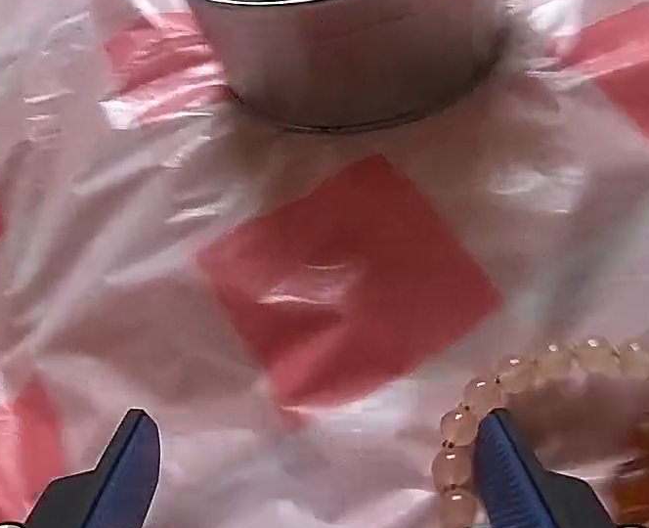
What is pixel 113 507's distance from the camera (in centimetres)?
9.2

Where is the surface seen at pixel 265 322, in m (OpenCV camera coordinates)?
(-0.014, 0.014, 0.140)

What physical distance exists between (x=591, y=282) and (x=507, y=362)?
0.026 meters

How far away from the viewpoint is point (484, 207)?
0.455 ft

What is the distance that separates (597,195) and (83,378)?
0.452 feet

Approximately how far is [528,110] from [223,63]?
8.6 cm

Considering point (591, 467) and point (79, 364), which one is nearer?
point (591, 467)

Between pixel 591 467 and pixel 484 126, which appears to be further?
pixel 484 126

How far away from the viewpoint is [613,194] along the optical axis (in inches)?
5.15

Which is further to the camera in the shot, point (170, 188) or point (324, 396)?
point (170, 188)

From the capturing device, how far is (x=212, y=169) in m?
0.166

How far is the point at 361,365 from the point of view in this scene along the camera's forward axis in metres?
0.131

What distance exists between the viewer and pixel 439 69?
0.507ft

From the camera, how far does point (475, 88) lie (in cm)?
16.0

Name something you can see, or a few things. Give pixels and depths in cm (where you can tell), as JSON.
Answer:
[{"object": "pale pink bead bracelet", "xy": [589, 366]}, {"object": "crinkled red-and-white checked plastic sheet", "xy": [345, 278], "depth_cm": 13.9}]

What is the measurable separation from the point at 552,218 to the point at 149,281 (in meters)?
0.102

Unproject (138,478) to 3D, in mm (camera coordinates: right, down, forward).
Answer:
(-35, 41, 106)

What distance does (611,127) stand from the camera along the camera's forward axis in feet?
0.456
